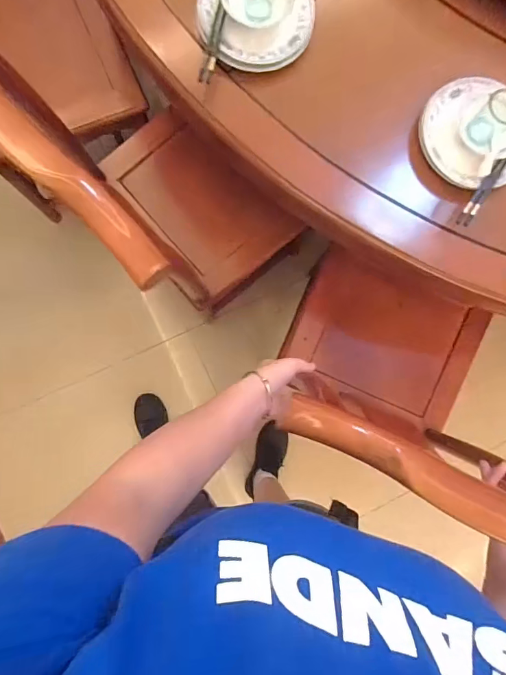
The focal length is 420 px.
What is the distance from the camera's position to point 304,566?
227 millimetres

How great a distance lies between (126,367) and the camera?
145.1 centimetres

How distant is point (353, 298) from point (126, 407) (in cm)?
90.4

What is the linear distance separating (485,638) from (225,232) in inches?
33.18

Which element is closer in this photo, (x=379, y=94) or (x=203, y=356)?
(x=379, y=94)

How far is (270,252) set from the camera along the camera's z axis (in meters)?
0.996

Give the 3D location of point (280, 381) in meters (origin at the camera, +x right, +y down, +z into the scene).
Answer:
(0.036, 0.059, 0.544)

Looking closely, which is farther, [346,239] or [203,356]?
[203,356]

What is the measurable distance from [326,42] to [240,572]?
0.915 metres

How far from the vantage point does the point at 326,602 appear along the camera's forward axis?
0.213 metres

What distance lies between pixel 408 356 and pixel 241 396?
603 millimetres

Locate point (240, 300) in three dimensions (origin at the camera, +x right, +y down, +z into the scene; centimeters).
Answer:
(-3.9, -11.5, 130.7)

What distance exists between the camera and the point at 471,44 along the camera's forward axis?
2.322 feet

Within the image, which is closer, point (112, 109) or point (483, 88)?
point (483, 88)

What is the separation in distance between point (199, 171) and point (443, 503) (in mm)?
769

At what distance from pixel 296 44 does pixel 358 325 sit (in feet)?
1.838

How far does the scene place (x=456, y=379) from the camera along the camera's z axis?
0.963m

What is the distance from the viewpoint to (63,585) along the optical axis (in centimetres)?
19.9

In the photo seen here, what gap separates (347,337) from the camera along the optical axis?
973mm

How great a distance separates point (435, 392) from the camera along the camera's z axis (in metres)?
0.957

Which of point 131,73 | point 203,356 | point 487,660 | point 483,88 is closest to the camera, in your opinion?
point 487,660

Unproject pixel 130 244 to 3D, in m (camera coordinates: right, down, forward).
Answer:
(-0.116, -0.088, 0.401)

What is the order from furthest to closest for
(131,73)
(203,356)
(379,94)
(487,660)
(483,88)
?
(203,356) > (131,73) > (379,94) > (483,88) > (487,660)
